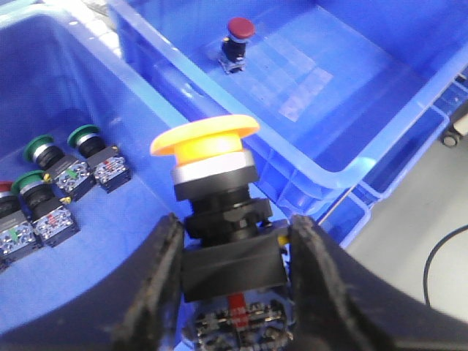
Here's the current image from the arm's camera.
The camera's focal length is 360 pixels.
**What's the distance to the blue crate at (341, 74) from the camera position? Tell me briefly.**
In this image, the depth of the blue crate at (341, 74) is roughly 59.5 cm.

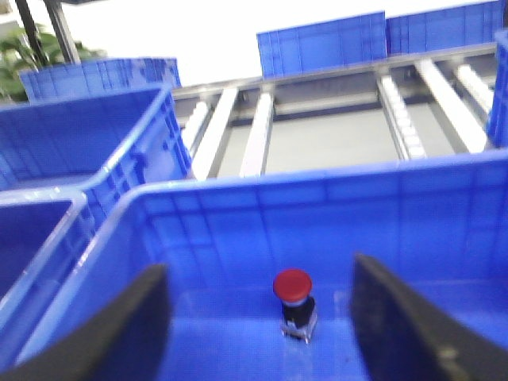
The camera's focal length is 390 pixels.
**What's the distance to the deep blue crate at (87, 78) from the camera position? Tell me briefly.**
In this image, the depth of the deep blue crate at (87, 78) is roughly 151.8 cm.

